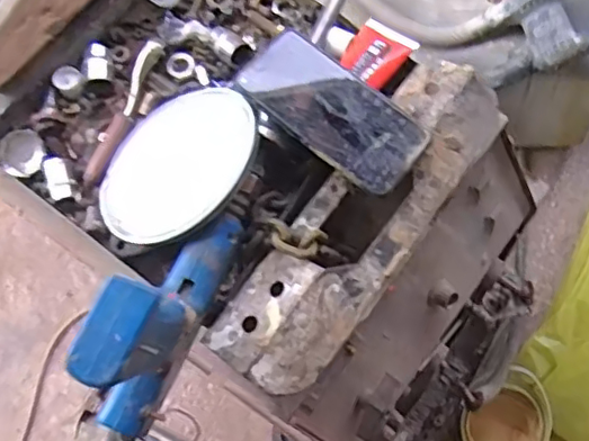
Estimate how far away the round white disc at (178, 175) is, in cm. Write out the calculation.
Edges: (239, 92), (117, 238)
True size across the line of sight ≈ 16.0 cm
Size in the image = √((239 - 117)² + (238 - 92)²) = 190 px
Focal length ≈ 660 px
Distance = focal length × true size / size in the image = 660 × 16.0 / 190 = 55.6 cm
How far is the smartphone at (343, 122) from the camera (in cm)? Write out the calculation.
Edges: (257, 54), (409, 171)
True size across the line of sight ≈ 16.0 cm
Size in the image = √((409 - 257)² + (171 - 54)²) = 192 px
Distance = focal length × true size / size in the image = 660 × 16.0 / 192 = 55.0 cm
